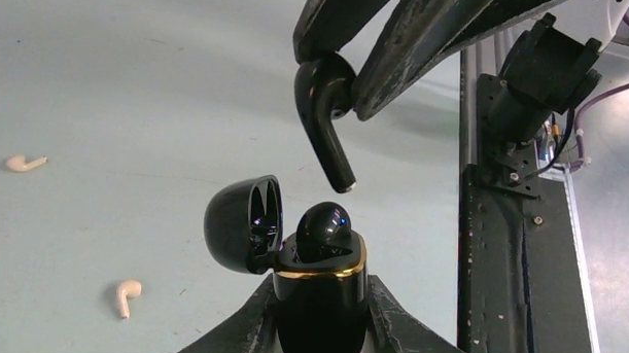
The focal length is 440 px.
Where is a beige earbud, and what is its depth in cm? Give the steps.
Position in the image: (130, 288)
Edge pixels: (119, 309), (134, 279)
Size in the image = √((134 - 119)² + (309 - 279)²) = 34 px
Physical size ≈ 2.5 cm
Distance = focal length · physical size / size in the image = 440 · 2.5 / 34 = 32.4 cm
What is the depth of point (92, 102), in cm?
46.9
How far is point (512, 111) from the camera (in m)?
0.498
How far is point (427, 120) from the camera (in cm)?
54.3
